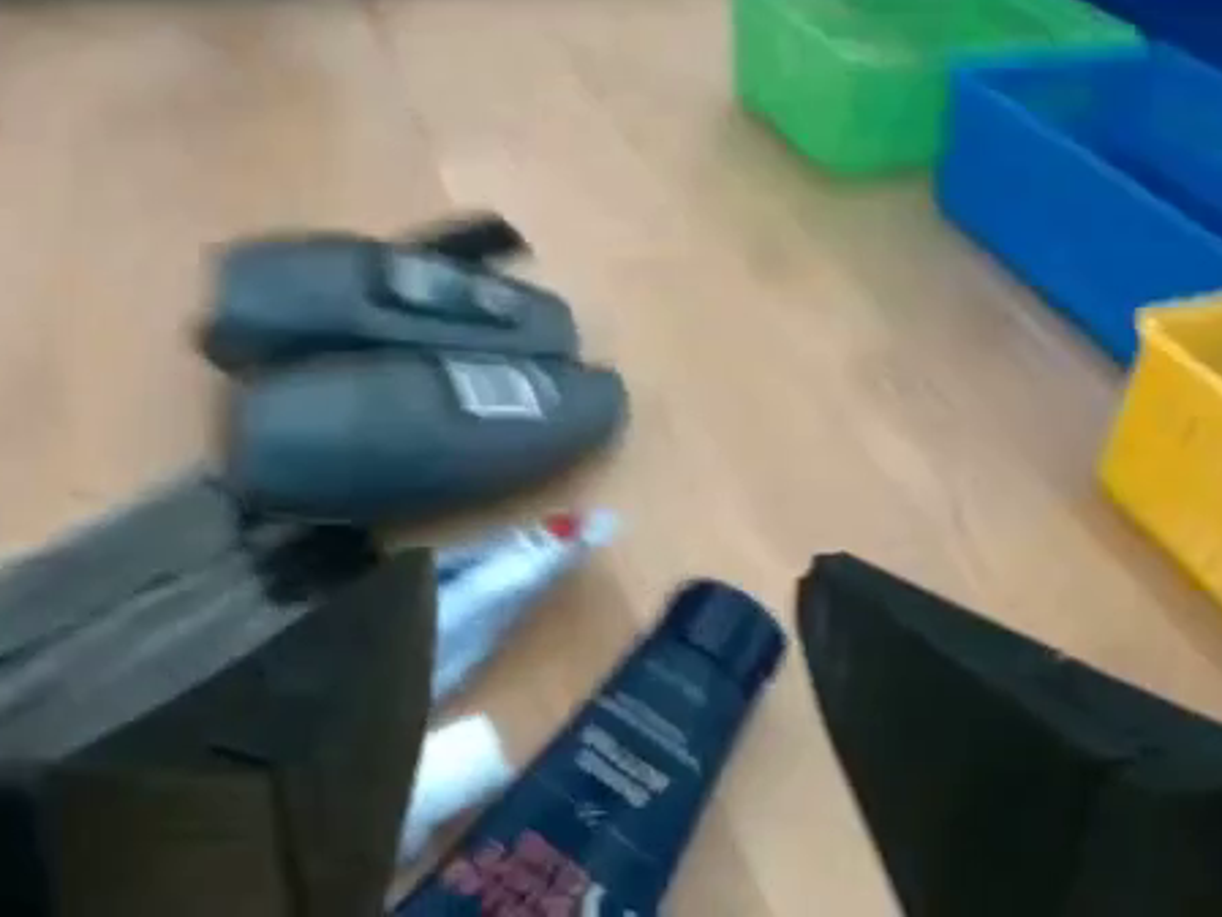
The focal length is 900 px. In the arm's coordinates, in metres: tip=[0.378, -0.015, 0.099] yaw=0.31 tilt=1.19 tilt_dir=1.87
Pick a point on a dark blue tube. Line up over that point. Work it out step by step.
Dark blue tube: at (605, 738)
Where the gripper would land: (565, 871)
Gap right in the picture ≈ 0.008 m
Gap up in the picture ≈ 0.026 m
Picture right, in the arm's axes = (cos(yaw), sin(yaw)) = (cos(0.31), sin(0.31)) = (0.952, 0.305)
Picture up, in the arm's axes = (-sin(yaw), cos(yaw)) = (-0.305, 0.952)
Move = gap right · picture right + gap up · picture up = 0.008 · (0.952, 0.305) + 0.026 · (-0.305, 0.952) = (0.000, 0.027) m
Target = tip + move = (0.378, -0.015) + (0.000, 0.027) = (0.378, 0.012) m
Length of the move = √(0.000² + 0.027²) = 0.027 m
Lined up before the move (within 0.02 m)? 0.027 ≥ 0.02, so no
